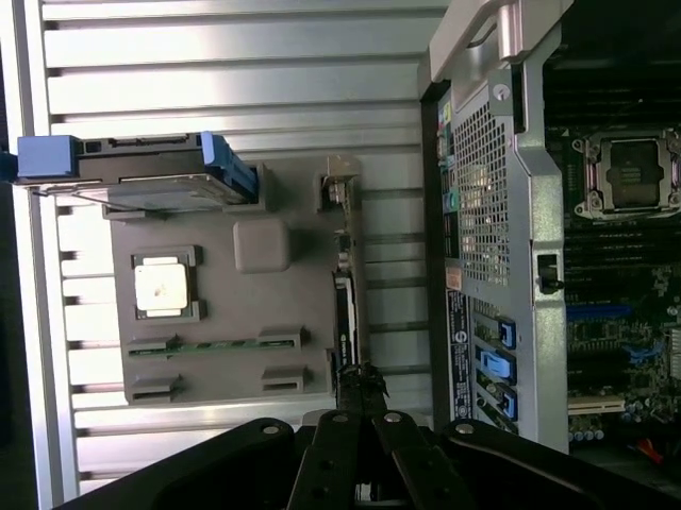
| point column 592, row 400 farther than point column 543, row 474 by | 274 millimeters. |
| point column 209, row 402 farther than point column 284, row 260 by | 142 millimeters. |
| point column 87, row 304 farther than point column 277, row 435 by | 273 millimeters. |
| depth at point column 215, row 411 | 376 millimeters. |
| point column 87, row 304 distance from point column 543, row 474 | 391 millimeters. |
